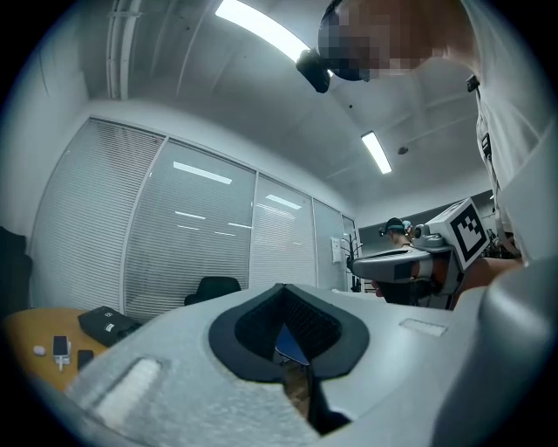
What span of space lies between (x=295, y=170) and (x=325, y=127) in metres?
1.039

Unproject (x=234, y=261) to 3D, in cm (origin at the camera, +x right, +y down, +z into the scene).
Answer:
(-42.4, 37.6, 118.3)

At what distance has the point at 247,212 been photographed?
1381 millimetres

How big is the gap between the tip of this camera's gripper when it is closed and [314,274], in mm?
1901

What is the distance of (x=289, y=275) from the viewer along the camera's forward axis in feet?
4.989

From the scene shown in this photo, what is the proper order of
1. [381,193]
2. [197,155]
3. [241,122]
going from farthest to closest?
[381,193]
[241,122]
[197,155]

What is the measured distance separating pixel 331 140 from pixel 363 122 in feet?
2.285

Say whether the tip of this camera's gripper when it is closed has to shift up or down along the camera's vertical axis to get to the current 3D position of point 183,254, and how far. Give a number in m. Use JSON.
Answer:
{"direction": "down", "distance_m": 0.214}

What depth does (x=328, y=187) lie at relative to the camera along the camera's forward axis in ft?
8.831

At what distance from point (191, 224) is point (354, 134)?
2.990 meters

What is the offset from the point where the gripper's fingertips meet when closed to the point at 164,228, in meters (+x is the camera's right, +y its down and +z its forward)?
(-0.936, -0.001, 0.752)

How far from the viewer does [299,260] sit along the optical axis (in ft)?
5.522

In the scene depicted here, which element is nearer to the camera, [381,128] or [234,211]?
[234,211]

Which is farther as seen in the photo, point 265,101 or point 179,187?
point 265,101

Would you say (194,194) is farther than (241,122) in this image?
No

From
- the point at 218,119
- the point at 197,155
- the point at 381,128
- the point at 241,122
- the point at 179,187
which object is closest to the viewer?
the point at 179,187

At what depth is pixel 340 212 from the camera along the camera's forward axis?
9.075 feet

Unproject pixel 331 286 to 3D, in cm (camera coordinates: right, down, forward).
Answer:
(87.3, 109.4, 200.1)

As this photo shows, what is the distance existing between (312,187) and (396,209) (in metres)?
2.283

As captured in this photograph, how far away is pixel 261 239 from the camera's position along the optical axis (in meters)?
1.410

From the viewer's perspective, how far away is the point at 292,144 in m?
2.226

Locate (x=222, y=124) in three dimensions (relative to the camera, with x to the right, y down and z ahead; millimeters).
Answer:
(-733, -1255, 1394)

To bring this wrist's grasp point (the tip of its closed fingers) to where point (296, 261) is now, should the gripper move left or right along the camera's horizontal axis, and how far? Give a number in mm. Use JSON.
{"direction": "right", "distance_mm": 200}

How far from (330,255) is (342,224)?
90.0 centimetres

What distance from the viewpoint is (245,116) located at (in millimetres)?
1673

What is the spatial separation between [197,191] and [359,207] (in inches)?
147.84

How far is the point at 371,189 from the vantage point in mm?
3103
